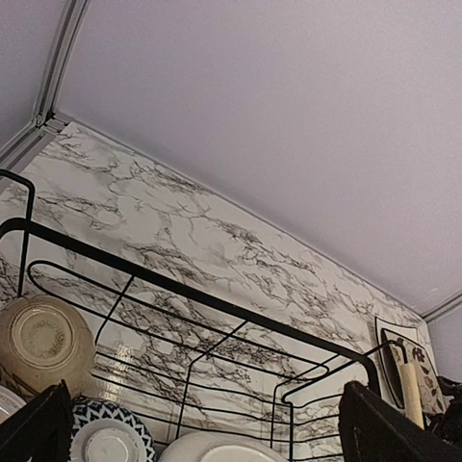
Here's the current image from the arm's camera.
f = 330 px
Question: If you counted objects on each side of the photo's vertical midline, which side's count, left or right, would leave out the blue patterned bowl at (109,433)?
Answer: right

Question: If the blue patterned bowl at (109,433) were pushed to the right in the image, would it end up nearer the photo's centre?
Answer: yes

